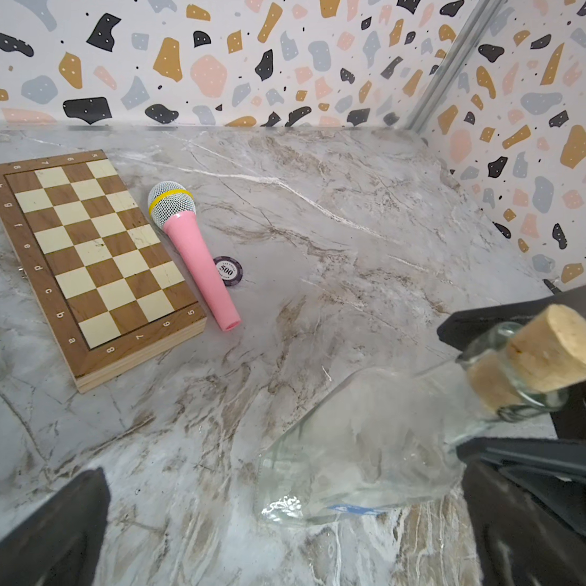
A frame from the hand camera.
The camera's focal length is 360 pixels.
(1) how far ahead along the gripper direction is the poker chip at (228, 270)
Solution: Around 31.6 cm forward.
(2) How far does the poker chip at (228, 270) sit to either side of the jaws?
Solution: My estimate is 6.8 cm to the left.
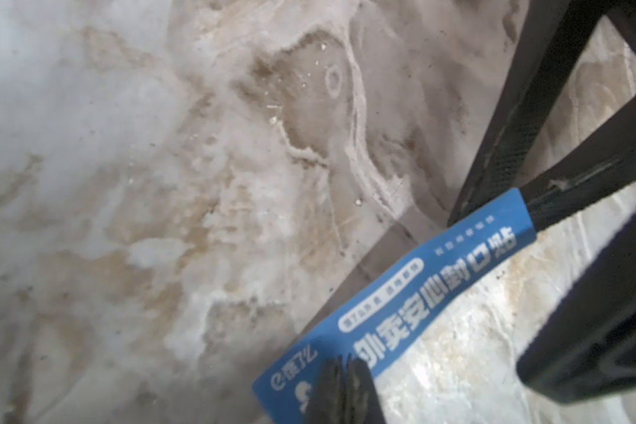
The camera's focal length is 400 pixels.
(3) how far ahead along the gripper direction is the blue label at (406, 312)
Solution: Around 0.9 cm forward.
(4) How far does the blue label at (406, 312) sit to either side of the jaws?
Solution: My estimate is 1.5 cm to the right.
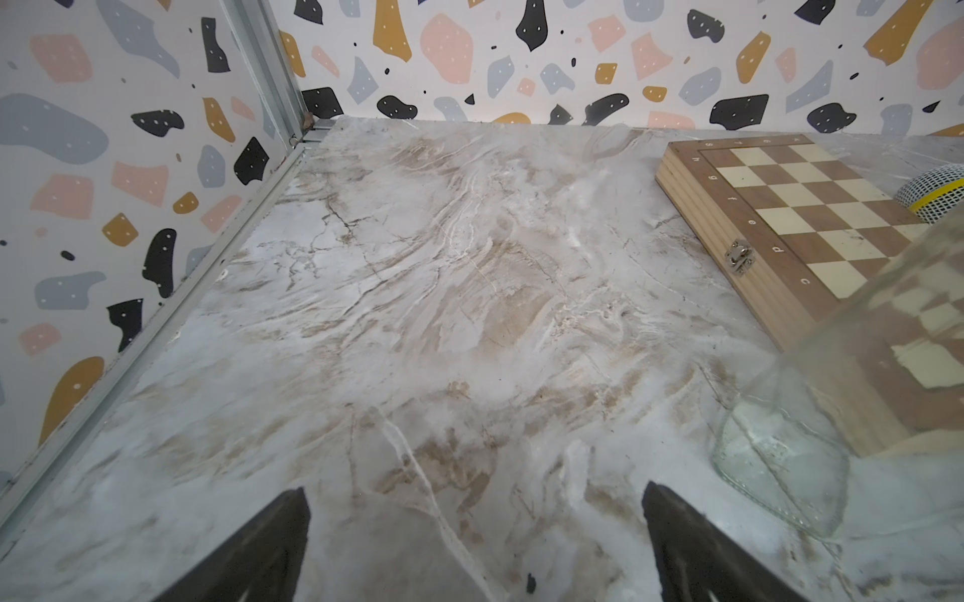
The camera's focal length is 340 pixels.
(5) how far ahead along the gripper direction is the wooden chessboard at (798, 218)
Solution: Around 16.5 cm forward.
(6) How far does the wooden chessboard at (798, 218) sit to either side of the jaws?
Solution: My estimate is 21.5 cm to the right.
